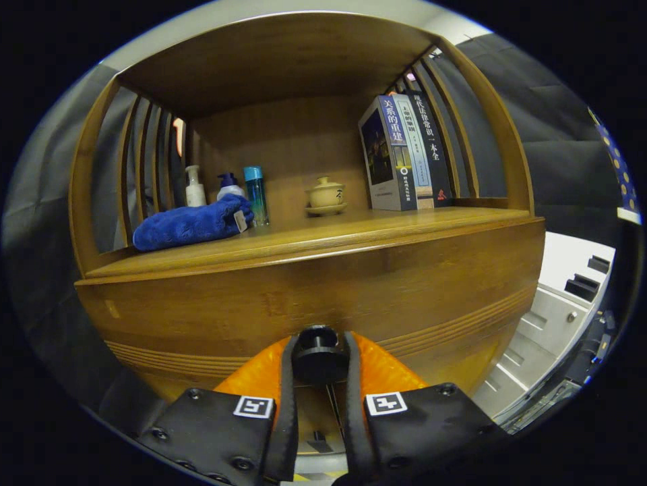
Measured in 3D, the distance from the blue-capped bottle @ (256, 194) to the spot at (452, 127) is forty-four centimetres.
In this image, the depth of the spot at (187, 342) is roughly fifteen centimetres.
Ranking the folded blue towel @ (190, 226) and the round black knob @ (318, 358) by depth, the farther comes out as the folded blue towel.
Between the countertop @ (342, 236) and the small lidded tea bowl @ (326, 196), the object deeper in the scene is the small lidded tea bowl.
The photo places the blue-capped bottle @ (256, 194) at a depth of forty-eight centimetres.
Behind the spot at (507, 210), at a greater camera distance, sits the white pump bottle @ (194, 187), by twenty-four centimetres.
